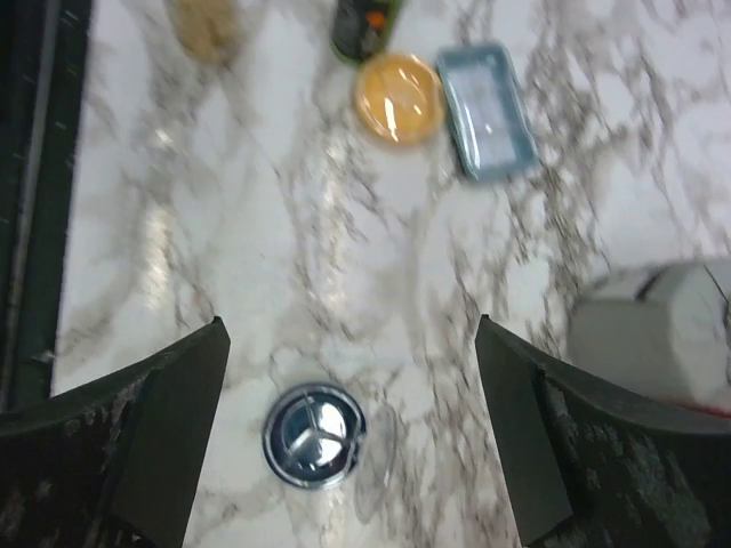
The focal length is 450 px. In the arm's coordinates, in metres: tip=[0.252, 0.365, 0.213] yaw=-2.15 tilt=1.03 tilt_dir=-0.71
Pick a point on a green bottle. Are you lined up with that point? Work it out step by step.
Green bottle: at (363, 22)
Going straight down, the gripper lands at: (306, 340)
Gap right in the picture ≈ 0.034 m
Gap up in the picture ≈ 0.224 m
Picture right, in the arm's axes = (cos(yaw), sin(yaw)) = (cos(-2.15), sin(-2.15)) = (-0.547, -0.837)
Picture up, in the arm's axes = (-sin(yaw), cos(yaw)) = (0.837, -0.547)
Move = gap right * picture right + gap up * picture up = 0.034 * (-0.547, -0.837) + 0.224 * (0.837, -0.547) = (0.169, -0.151) m
Target = tip + move = (0.252, 0.365) + (0.169, -0.151) = (0.421, 0.214) m
Distance to move = sqrt(0.169^2 + (-0.151)^2) = 0.227 m
Lined up (within 0.02 m)? 0.227 >= 0.02, so no
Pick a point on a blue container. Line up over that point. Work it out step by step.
Blue container: at (491, 128)
Going straight down, the gripper lands at: (306, 340)
Gap right in the picture ≈ 0.156 m
Gap up in the picture ≈ 0.178 m
Picture right, in the arm's axes = (cos(yaw), sin(yaw)) = (cos(-2.15), sin(-2.15)) = (-0.547, -0.837)
Picture up, in the arm's axes = (-sin(yaw), cos(yaw)) = (0.837, -0.547)
Move = gap right * picture right + gap up * picture up = 0.156 * (-0.547, -0.837) + 0.178 * (0.837, -0.547) = (0.064, -0.228) m
Target = tip + move = (0.252, 0.365) + (0.064, -0.228) = (0.316, 0.137) m
Distance to move = sqrt(0.064^2 + (-0.228)^2) = 0.237 m
Lined up already (within 0.02 m)? 0.237 >= 0.02, so no
